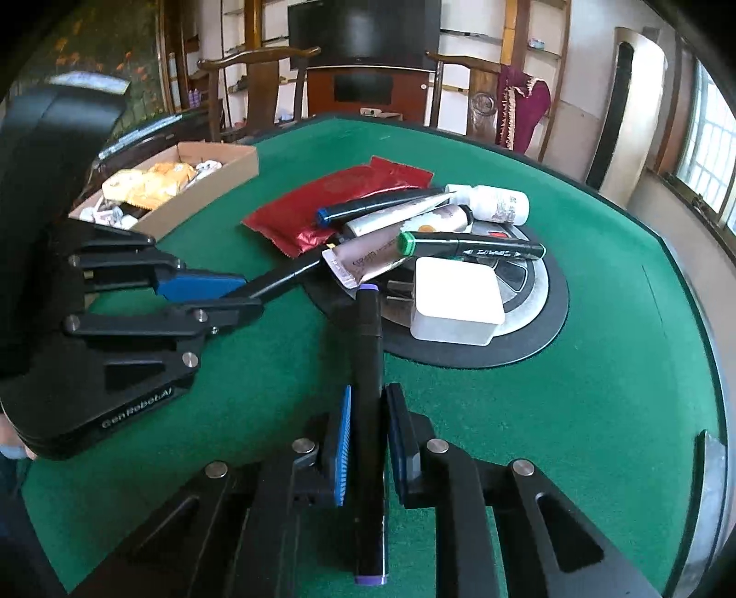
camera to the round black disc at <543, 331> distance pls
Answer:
It's 16.6cm away.
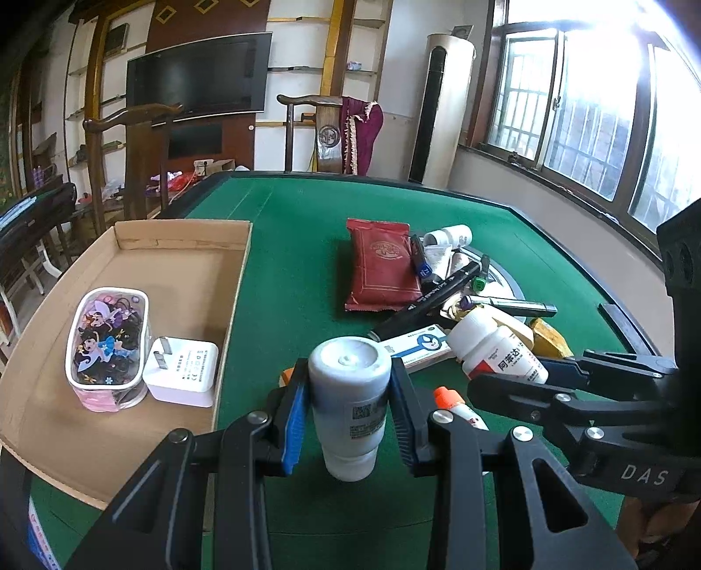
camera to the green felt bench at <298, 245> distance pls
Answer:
It's 34.2cm away.
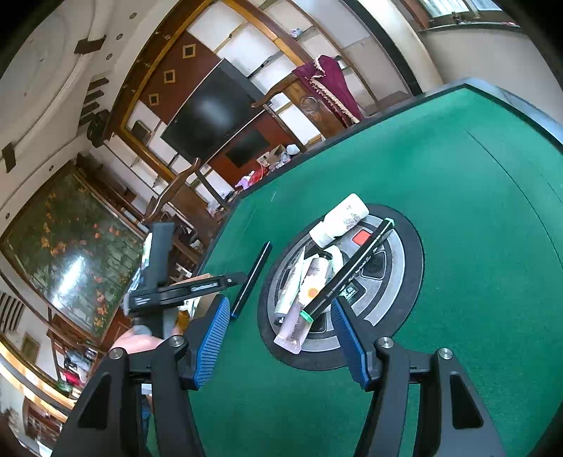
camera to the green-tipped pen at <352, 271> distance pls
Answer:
It's 21.5cm away.
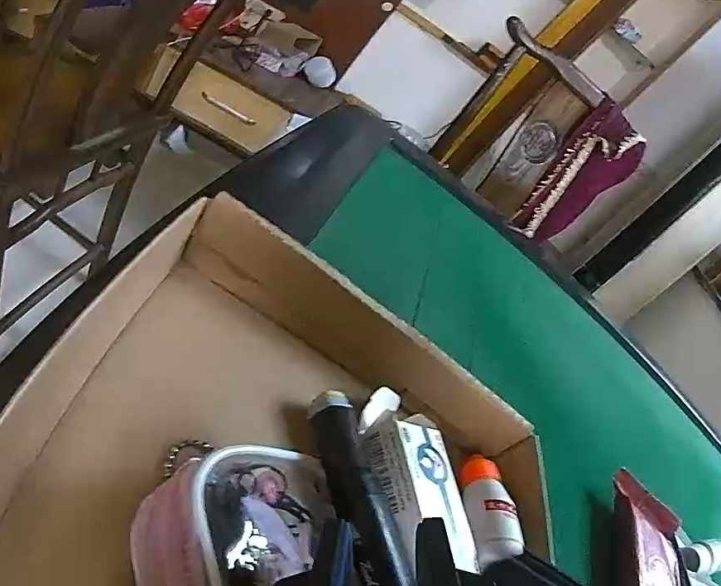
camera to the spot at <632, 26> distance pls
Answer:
It's 161.2cm away.
